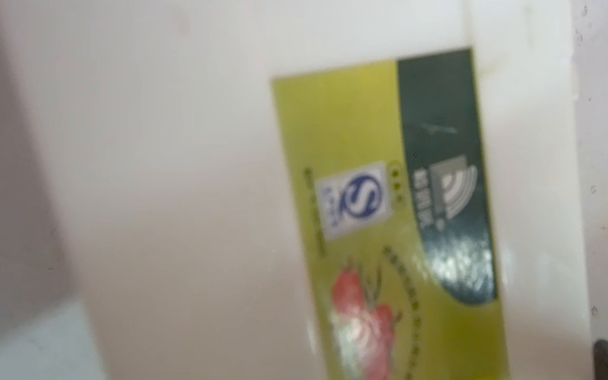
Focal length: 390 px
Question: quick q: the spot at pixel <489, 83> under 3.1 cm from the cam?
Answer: No

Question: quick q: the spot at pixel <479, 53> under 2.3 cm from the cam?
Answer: No

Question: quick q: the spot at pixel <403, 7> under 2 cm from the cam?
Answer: No

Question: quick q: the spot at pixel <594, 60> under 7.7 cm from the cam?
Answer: No

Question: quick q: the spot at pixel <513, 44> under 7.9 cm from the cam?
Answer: Yes

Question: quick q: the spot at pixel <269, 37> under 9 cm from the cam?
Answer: Yes

